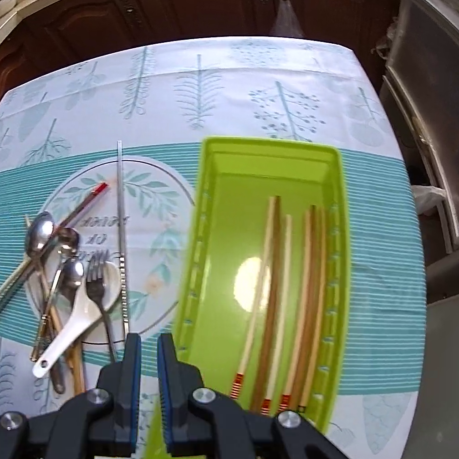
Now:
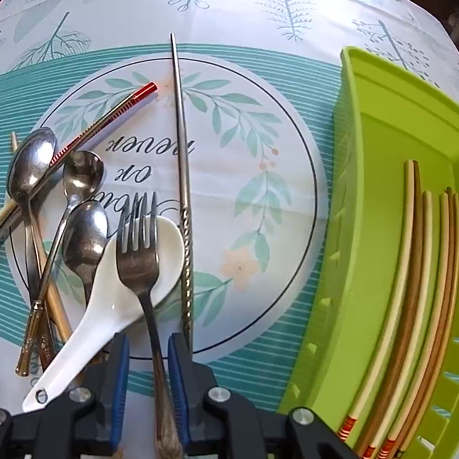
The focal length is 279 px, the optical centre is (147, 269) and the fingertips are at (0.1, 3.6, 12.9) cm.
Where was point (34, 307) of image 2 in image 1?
[42, 318]
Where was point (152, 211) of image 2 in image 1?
[104, 259]
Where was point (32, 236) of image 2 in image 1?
[41, 278]
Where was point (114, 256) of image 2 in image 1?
[85, 285]
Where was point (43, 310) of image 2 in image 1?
[47, 320]
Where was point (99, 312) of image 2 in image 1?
[78, 315]
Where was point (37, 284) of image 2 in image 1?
[44, 305]
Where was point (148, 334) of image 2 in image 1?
[104, 328]
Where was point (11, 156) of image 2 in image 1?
[26, 230]
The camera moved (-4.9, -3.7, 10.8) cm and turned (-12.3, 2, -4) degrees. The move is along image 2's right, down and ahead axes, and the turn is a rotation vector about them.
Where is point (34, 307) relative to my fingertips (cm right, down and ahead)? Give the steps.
In image 1: (42, 318)
Lens distortion: small
Corrected for the turn = (42, 318) rotated by (12.3, -2, 4) degrees = (31, 250)
Disparity in y = 250 − 307 = -57 px
Pixels from centre = 250 − 269 = -19 px
Depth = (focal length × move down − pixels from centre × move ahead) ÷ disparity = (279 × (-3.7) − (-19) × 10.8) ÷ (-57) = (-1032.3 − (-205.2)) ÷ (-57) = -827.1 ÷ (-57) = 14.5 cm
Right of the camera ≈ -6.3 cm
Down from the camera ≈ 2.1 cm
From the fingertips = (right, down, depth) − fingertips = (-6.3, 2.1, 14.5) − (0.1, 3.6, 12.9) = (-6.4, -1.5, 1.6) cm
Would the fingertips close on that exact spot? no
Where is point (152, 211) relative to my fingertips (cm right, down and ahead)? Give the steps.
In image 1: (104, 259)
Lens distortion: small
Corrected for the turn = (104, 259) rotated by (12.3, -2, 4) degrees = (95, 194)
Disparity in x = 95 − 152 = -57 px
Pixels from centre = 95 − 147 = -52 px
Depth = (focal length × move right − pixels from centre × move ahead) ÷ disparity = (279 × (-4.9) − (-52) × 10.8) ÷ (-57) = (-1367.1 − (-561.6)) ÷ (-57) = -805.5 ÷ (-57) = 14.1 cm
Right of the camera = (x − centre x) × depth ÷ focal length = (152 − 147) × 14.1 ÷ 279 = 0.3 cm
Down from the camera = (y − centre y) × depth ÷ focal length = (211 − 269) × 14.1 ÷ 279 = -2.9 cm
From the fingertips = (right, down, depth) − fingertips = (0.3, -2.9, 14.1) − (0.1, 3.6, 12.9) = (0.2, -6.5, 1.2) cm
Would the fingertips close on that exact spot? no
